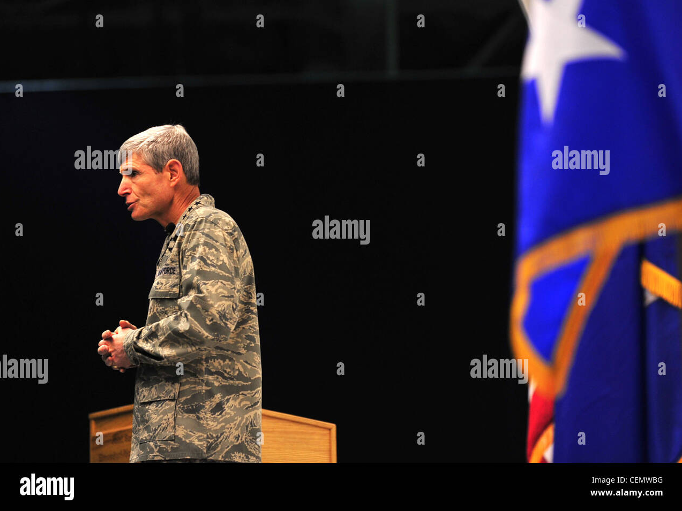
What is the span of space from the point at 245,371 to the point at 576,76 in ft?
4.15

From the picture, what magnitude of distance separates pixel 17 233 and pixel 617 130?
4743 millimetres

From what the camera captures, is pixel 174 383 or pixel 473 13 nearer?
pixel 174 383

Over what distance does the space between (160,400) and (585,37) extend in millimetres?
1561

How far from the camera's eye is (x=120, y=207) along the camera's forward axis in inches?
336

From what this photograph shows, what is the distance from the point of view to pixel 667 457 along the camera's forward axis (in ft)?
14.7

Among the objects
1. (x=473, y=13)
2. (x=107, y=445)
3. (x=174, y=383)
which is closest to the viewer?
(x=174, y=383)

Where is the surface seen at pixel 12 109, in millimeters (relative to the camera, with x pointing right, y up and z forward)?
(-1697, 753, 8500)

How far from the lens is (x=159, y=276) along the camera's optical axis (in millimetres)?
4363

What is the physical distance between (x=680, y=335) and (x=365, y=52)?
406 cm

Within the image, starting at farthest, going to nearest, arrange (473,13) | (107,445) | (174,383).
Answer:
1. (473,13)
2. (107,445)
3. (174,383)

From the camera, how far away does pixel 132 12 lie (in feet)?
27.2

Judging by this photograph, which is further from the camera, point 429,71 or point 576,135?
point 429,71

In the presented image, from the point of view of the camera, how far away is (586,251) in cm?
453

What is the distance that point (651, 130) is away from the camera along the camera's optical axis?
4484mm

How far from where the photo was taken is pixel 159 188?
178 inches

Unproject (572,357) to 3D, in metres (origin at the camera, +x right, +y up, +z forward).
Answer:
(0.64, -0.28, 4.55)

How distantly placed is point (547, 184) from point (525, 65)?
45 centimetres

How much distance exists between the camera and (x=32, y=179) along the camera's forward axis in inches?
337

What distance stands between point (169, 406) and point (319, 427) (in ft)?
7.40

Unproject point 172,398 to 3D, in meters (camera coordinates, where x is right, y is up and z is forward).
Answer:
(-0.43, -0.36, 4.17)

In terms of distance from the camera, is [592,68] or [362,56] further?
[362,56]
